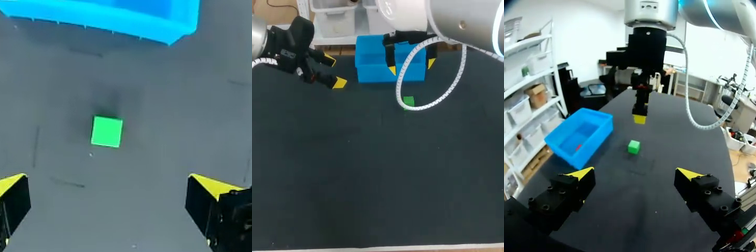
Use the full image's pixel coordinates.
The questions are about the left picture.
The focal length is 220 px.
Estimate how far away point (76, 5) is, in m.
0.184
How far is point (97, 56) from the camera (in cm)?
25.5
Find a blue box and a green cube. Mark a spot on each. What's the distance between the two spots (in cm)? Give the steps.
Blue box: at (110, 17), depth ≈ 20.6 cm
Green cube: at (106, 131), depth ≈ 22.6 cm
Gap in the image plane ≈ 11.4 cm
Depth gap = 22.6 − 20.6 = 2.0 cm
Straight-line distance = √(gap in the image plane² + depth gap²) = √(11.4² + 2.0²) = 11.6 cm
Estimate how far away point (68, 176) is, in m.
0.250
